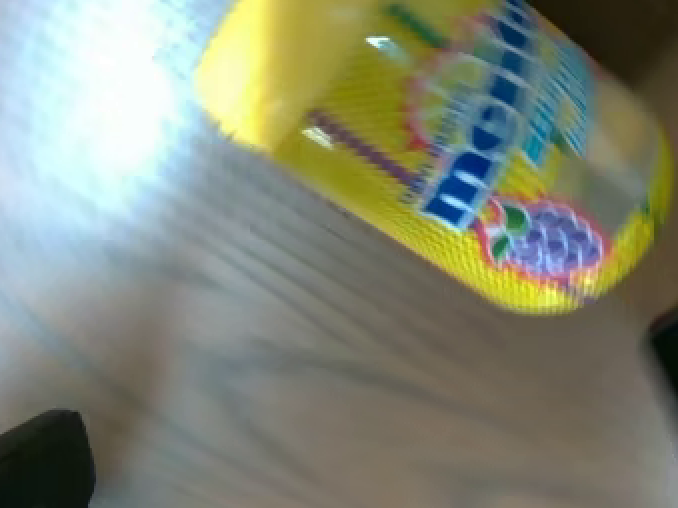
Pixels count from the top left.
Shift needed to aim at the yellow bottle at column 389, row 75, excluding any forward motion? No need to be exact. right: 2 mm, then up: 46 mm
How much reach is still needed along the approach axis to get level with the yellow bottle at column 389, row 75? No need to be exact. about 37 mm
